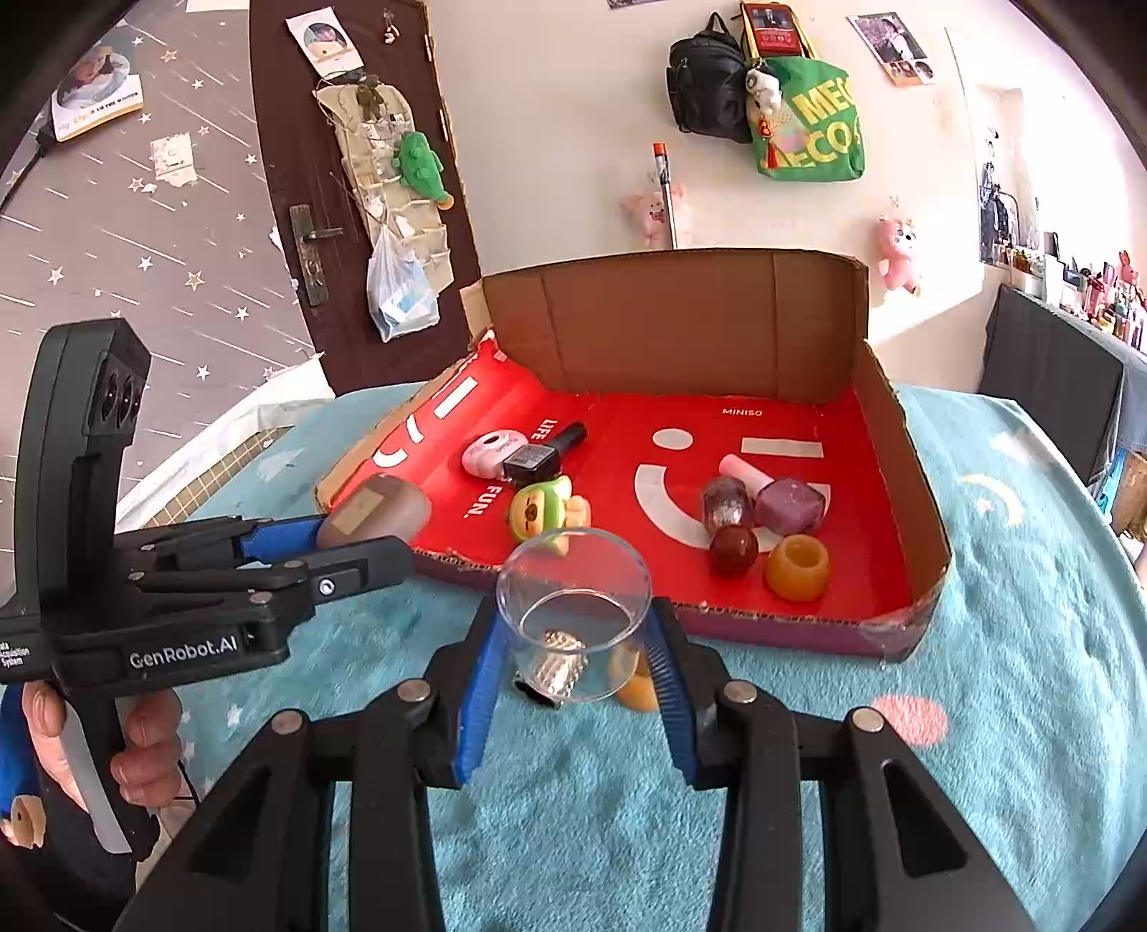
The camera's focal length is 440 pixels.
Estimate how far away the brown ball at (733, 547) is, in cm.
23.3
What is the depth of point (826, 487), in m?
0.27
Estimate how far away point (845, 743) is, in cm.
6.0
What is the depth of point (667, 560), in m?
0.24
